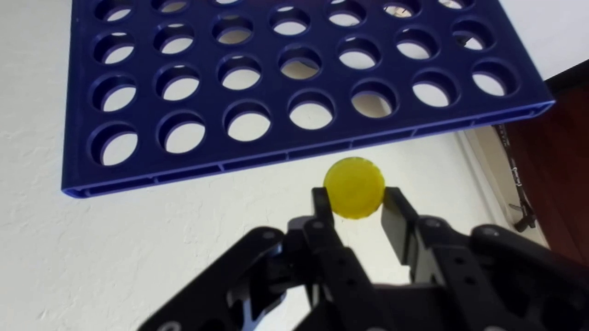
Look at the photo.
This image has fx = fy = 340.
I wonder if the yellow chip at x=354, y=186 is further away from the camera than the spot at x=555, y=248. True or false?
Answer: false
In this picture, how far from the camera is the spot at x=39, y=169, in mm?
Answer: 246 mm
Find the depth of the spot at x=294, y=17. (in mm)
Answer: 208 mm
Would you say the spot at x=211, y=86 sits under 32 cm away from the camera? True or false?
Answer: true
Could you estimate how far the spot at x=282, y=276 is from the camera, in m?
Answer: 0.119 m
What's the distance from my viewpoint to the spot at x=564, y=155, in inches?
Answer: 53.2 in
